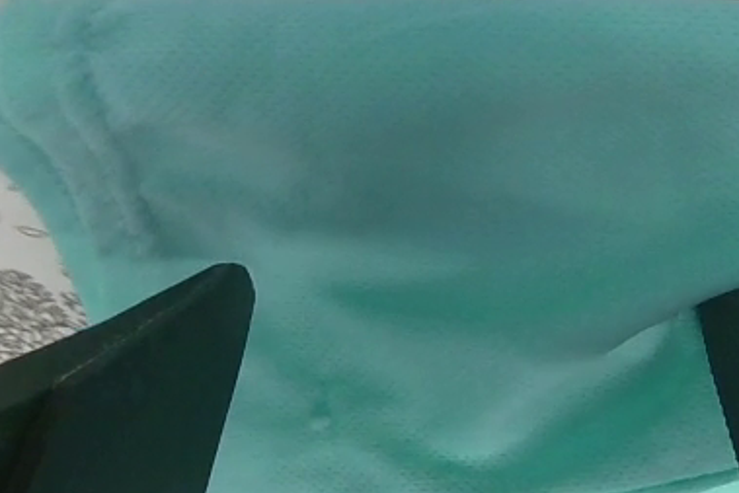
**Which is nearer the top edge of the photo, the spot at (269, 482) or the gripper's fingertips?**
the gripper's fingertips

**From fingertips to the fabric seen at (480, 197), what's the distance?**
roughly 0.023 m

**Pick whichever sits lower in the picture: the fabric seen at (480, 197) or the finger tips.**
the finger tips

